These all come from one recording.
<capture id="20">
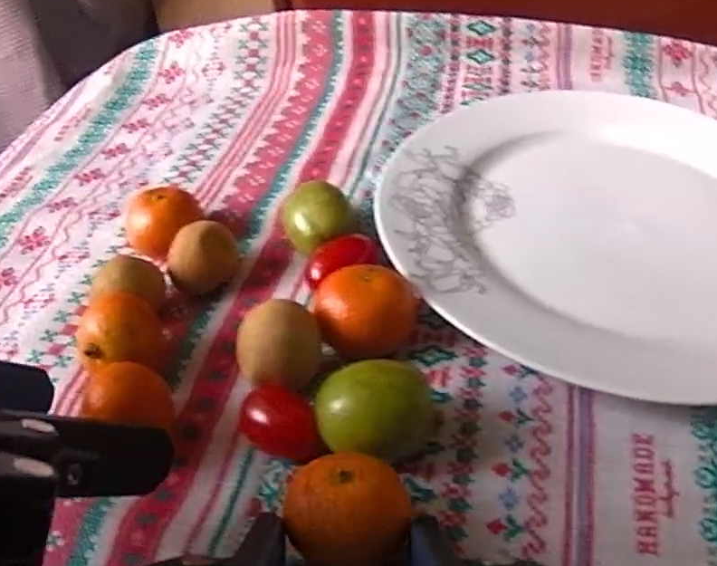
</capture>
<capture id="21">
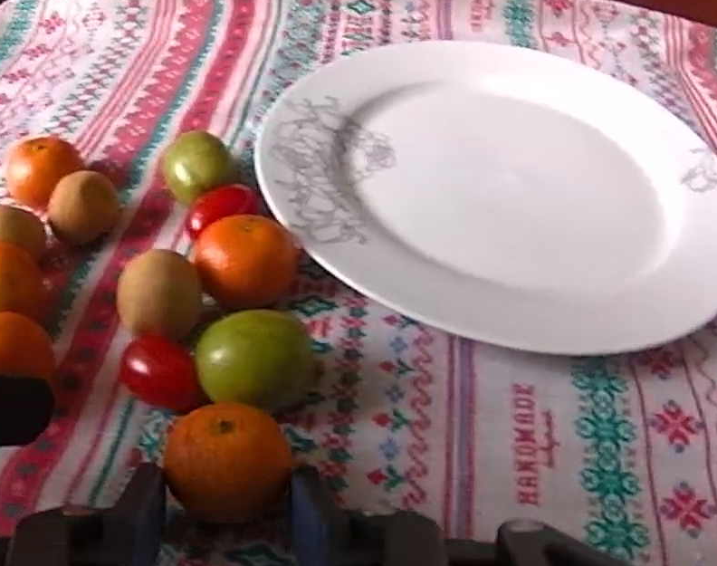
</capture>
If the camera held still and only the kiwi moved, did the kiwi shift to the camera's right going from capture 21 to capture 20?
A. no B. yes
B
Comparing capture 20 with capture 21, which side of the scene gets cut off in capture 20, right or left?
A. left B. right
B
